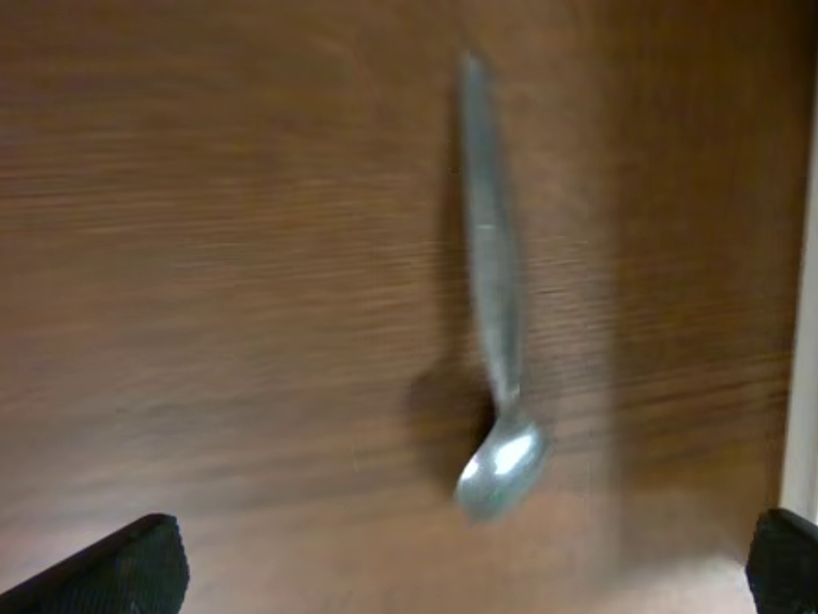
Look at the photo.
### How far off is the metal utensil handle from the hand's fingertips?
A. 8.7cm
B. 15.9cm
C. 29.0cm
A.

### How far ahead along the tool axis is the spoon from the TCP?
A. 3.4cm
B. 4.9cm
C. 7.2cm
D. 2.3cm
C.

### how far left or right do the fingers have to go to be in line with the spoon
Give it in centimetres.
right by 0.9cm

